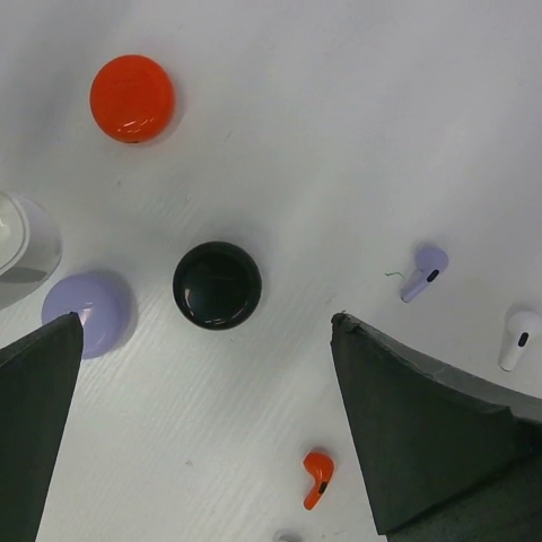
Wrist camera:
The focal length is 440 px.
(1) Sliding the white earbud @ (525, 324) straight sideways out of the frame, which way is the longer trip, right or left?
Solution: Left.
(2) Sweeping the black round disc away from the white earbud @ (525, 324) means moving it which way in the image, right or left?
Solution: Left.
